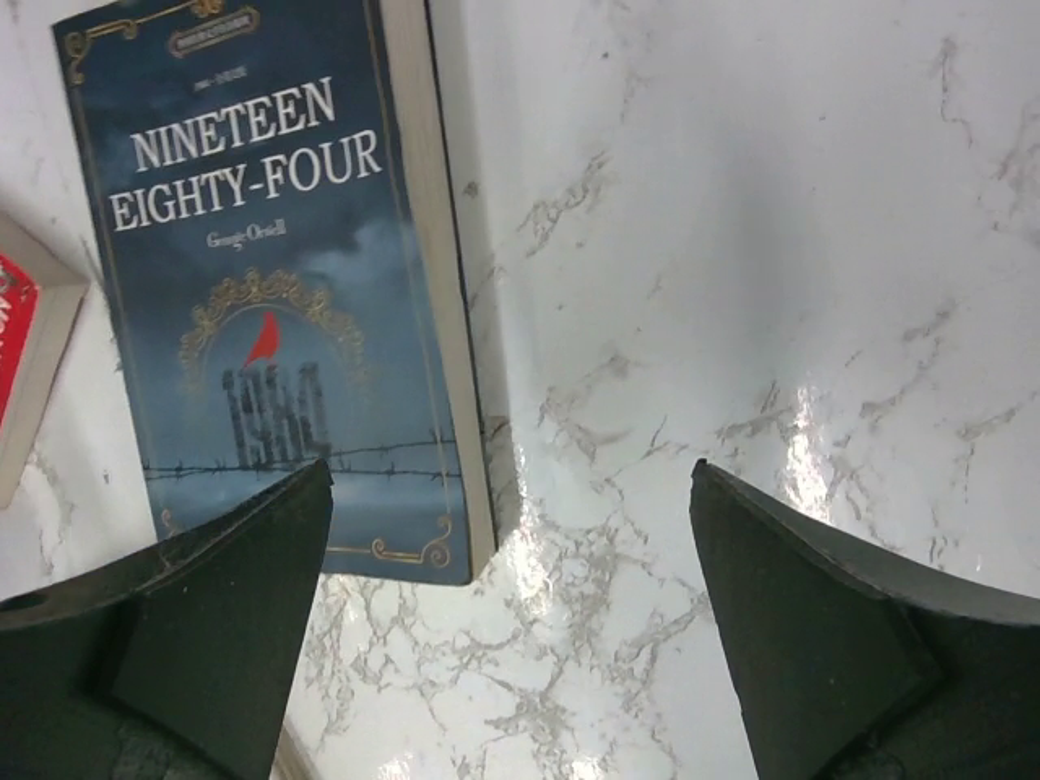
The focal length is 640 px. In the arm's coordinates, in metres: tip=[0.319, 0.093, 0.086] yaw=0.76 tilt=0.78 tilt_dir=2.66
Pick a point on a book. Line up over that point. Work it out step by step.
Book: pixel (262, 137)
Where the gripper would land: (574, 424)
Error right in the image: about -0.101 m
Error up in the image: about 0.096 m
Image right, in the arm's axes = (cos(yaw), sin(yaw)) = (cos(0.76), sin(0.76)) = (0.725, 0.689)
Image up, in the arm's axes = (-sin(yaw), cos(yaw)) = (-0.689, 0.725)
Move = error right * image right + error up * image up = -0.101 * (0.725, 0.689) + 0.096 * (-0.689, 0.725) = (-0.139, 0.000) m
Target = tip + move = (0.319, 0.093) + (-0.139, 0.000) = (0.180, 0.093) m
Distance to move = sqrt((-0.139)^2 + 0.000^2) = 0.139 m
Lined up before the move (within 0.02 m)? 0.139 >= 0.02, so no
